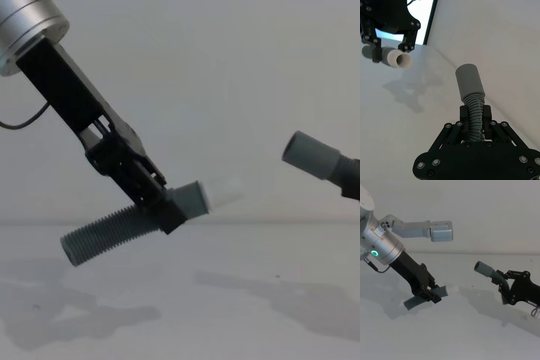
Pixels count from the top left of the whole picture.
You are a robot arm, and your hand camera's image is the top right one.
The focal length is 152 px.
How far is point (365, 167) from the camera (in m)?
0.242
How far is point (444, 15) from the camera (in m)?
0.829
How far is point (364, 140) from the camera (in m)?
0.276
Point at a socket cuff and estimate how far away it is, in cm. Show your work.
Position in the image: (469, 81)
Edge pixels: (458, 84), (479, 78)
Span in pixels = sqrt((479 - 458)^2 + (84 - 78)^2) = 22 px
True span: about 2.8 cm
Depth = focal length * true span / span in pixels = 152 * 2.8 / 22 = 19.3 cm
